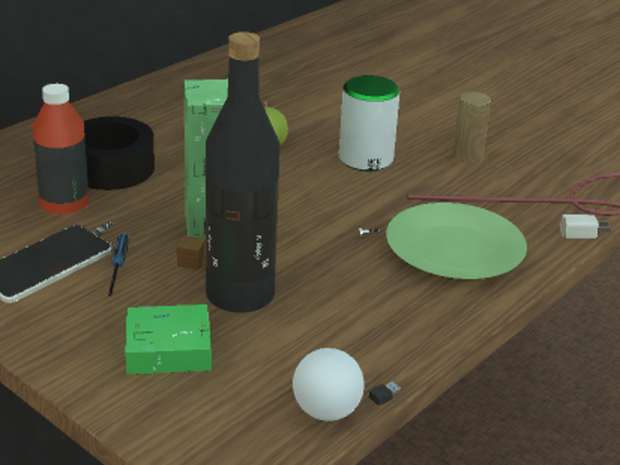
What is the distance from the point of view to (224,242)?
112.7 centimetres

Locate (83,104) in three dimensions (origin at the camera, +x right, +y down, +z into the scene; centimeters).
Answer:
(-33.2, -18.8, 157.8)

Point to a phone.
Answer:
(42, 263)

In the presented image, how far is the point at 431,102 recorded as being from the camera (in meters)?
1.631

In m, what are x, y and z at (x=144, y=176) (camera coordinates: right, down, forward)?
(-0.213, -0.072, 1.395)

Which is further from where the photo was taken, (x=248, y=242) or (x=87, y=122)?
(x=87, y=122)

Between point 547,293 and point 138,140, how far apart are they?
1.781ft

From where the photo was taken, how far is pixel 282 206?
136.1 cm

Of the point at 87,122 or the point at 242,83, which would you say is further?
the point at 87,122

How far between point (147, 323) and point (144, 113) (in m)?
0.535

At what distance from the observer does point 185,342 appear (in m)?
1.079

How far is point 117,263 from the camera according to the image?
48.19 inches

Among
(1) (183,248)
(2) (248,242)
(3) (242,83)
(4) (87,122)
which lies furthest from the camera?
(4) (87,122)

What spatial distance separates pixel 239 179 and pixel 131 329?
186 mm

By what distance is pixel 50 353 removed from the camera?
3.609ft

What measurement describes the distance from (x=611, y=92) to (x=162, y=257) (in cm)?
80.9

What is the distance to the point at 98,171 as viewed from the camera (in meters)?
1.360

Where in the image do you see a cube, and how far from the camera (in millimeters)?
[191, 252], 1225 millimeters

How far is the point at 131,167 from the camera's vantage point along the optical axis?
136.9 centimetres

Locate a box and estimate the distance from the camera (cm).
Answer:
(167,339), 108.2 cm

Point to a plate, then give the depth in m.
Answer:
(457,240), 1.305 m
